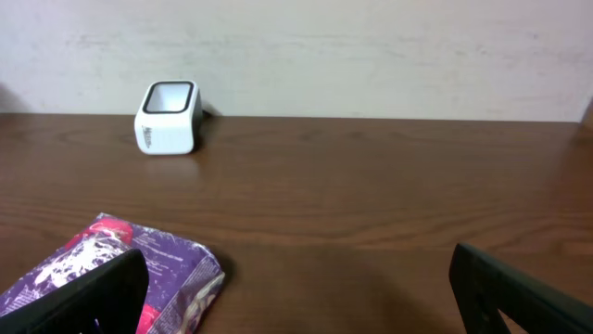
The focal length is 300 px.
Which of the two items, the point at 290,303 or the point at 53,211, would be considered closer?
the point at 290,303

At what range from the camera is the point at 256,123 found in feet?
1.89

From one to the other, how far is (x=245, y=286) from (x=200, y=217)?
0.371 ft

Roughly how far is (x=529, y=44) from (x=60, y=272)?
0.72 metres

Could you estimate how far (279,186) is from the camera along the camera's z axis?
0.41 m

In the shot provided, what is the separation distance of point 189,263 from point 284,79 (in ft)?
1.38

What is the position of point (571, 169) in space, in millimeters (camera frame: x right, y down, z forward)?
(413, 5, 443)

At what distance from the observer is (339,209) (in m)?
0.36

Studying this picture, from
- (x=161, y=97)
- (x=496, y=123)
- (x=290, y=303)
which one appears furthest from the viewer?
(x=496, y=123)

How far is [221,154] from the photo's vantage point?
0.48 meters

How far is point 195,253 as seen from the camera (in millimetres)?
236

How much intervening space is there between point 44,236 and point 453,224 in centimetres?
45.8

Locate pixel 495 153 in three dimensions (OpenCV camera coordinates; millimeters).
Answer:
(326, -20, 483)

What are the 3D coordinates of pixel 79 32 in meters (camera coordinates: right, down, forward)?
(-0.388, -0.242, 0.538)

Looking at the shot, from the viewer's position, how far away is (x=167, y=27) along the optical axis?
1.735 ft

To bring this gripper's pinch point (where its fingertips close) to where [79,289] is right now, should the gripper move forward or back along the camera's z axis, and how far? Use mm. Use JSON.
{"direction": "back", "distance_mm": 26}

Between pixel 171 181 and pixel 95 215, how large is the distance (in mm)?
98

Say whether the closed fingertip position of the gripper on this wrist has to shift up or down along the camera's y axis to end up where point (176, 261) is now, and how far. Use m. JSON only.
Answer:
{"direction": "down", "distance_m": 0.038}

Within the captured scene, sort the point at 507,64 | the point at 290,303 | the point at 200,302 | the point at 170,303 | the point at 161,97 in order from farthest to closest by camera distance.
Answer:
the point at 507,64
the point at 161,97
the point at 290,303
the point at 200,302
the point at 170,303

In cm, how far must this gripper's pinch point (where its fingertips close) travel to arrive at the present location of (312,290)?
19.3

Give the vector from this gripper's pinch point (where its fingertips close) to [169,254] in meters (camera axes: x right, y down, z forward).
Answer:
(-0.097, 0.034, 0.138)

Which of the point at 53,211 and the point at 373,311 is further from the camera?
the point at 53,211

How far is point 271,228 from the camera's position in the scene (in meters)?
0.34

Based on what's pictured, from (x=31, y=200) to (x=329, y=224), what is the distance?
0.38m

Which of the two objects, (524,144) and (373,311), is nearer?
(373,311)

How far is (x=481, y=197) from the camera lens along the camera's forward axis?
385mm

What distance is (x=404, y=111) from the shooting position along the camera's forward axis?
1.951 ft
